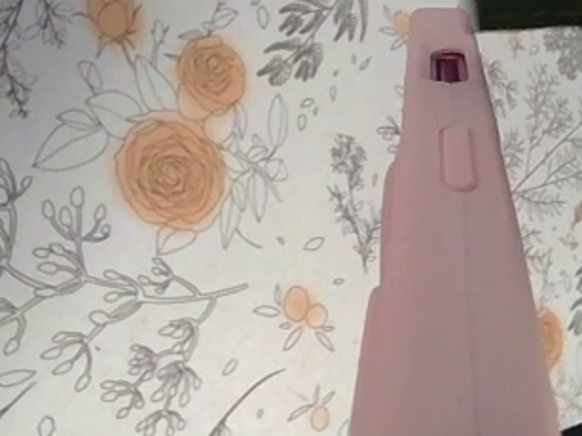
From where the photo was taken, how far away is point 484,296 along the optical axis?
71 mm

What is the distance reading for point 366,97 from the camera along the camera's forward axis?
34.1cm

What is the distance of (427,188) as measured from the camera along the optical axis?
0.281 ft

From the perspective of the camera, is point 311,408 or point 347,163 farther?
point 347,163

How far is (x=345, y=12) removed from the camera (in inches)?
13.47

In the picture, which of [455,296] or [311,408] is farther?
[311,408]

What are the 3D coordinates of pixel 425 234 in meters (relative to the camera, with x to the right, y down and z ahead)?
(0.013, 0.002, 0.079)

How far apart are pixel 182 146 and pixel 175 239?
1.27 inches

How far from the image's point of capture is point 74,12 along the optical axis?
275 millimetres

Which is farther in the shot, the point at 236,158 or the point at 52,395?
the point at 236,158

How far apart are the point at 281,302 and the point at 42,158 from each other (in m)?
0.095

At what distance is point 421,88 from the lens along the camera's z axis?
0.107m

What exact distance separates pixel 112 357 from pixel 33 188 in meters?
0.056

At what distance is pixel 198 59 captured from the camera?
0.298 m

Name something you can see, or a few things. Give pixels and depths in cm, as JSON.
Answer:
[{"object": "pink phone case", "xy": [457, 370], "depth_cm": 6.7}]

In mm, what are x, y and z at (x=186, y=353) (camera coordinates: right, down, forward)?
(-32, 44, 278)

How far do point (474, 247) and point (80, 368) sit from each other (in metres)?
0.203

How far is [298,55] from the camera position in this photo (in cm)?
32.3
